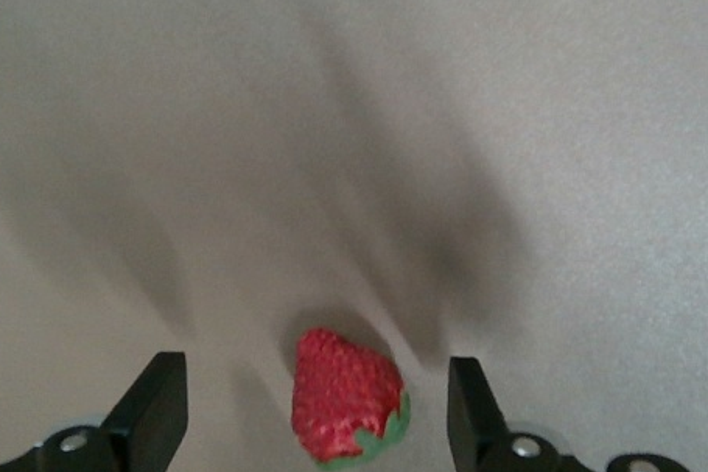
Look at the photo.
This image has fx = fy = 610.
Estimate the sideways and vertical offset of the strawberry from the gripper's line of sight. (in inches) Just the number. Count right and down as positive. Answer: 0.3, -0.3
